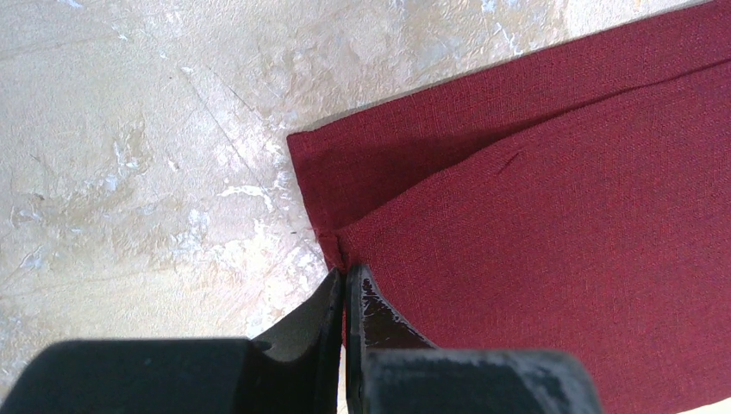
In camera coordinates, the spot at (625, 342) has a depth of 23.4cm.
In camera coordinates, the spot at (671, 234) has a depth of 21.0cm.
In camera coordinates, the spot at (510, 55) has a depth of 16.2cm.
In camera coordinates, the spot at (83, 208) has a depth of 16.2cm.
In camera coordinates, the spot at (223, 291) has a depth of 18.8cm.
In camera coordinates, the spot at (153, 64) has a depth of 14.4cm.
